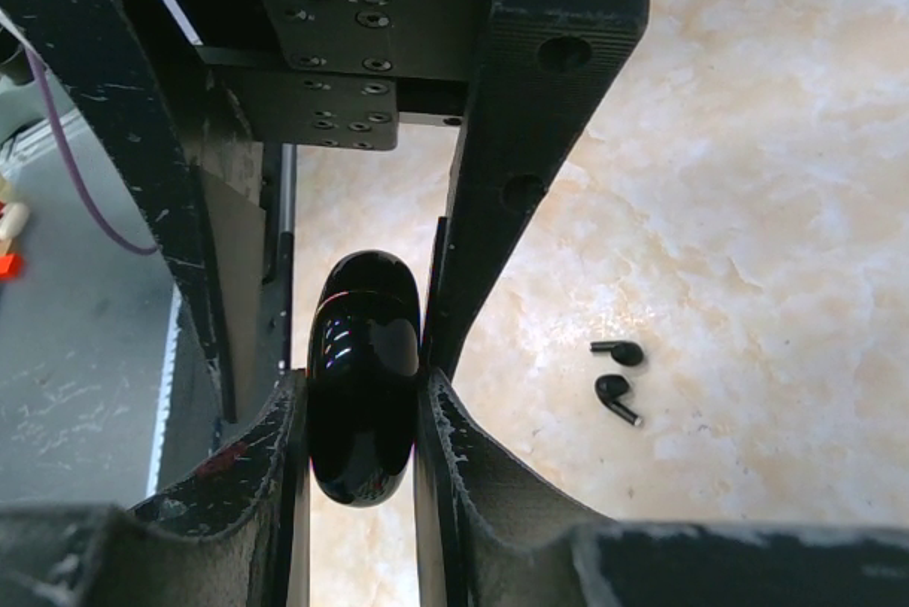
[request] Test: the case at pixel 365,379 width greater than 1.1 cm?
[reply] Yes
[request] How long is the case at pixel 365,379 at its longest point?
[reply] 5.5 cm
